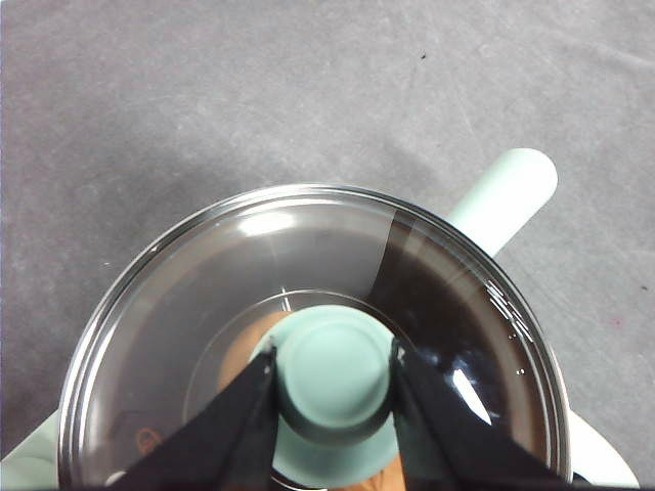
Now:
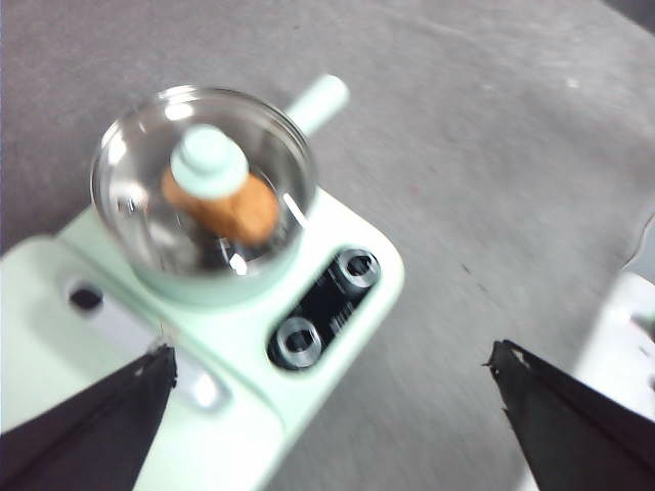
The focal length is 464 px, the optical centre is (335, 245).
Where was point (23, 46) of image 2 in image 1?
[36, 77]
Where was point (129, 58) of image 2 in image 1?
[185, 99]
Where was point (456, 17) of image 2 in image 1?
[653, 46]
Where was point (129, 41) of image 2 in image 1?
[187, 73]
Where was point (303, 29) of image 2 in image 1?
[434, 58]
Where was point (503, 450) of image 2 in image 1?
out of view
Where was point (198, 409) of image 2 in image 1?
out of view
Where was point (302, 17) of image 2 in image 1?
[432, 42]
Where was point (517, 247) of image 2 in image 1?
out of view
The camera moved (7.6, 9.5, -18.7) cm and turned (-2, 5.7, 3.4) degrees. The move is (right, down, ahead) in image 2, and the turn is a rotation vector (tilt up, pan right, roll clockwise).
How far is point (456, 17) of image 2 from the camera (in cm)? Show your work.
Same point in image 1: (653, 46)
Lens distortion: small
Corrected for the turn = (653, 46) rotated by (2, -5.7, -3.4) degrees = (582, 22)
Shift in x = 582 - 456 = 126 px
Pixels from centre = 582 - 335 = 247 px
Depth = (focal length × move right - pixels from centre × move ahead) / shift = (464 × 7.6 - 247 × (-18.7)) / 126 = (3526.4 - (-4618.9)) / 126 = 8145.3 / 126 = 64.6 cm
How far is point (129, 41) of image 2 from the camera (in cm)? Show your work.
Same point in image 1: (187, 73)
Lens distortion: small
Corrected for the turn = (187, 73) rotated by (2, -5.7, -3.4) degrees = (121, 58)
Shift in y = 58 - 41 = 17 px
Pixels from centre = 58 - 245 = -187 px
Depth = (focal length × move down - pixels from centre × move ahead) / shift = (464 × 9.5 - (-187) × (-18.7)) / 17 = (4408 - 3496.9) / 17 = 911.1 / 17 = 53.6 cm
